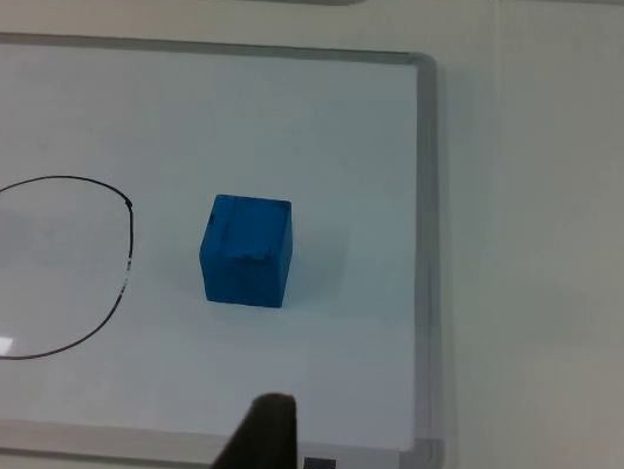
What's the 3D distance the point at column 130, row 293 to the point at column 338, row 468? Answer in cm. Answer: 18.1 centimeters.
quick q: the point at column 24, row 334 farther from cam than the point at column 338, row 468? Answer: Yep.
Calculate the distance from the point at column 75, row 217 to the point at column 470, row 256. Answer in cm. Answer: 28.0 centimeters.
how far away is the point at column 75, row 217 from the camera in this shot
Answer in cm. Answer: 51.5 centimeters.
Give an estimate of the distance between the point at column 24, row 334 and the point at column 303, row 346. Answer in cm. Answer: 17.4 centimeters.
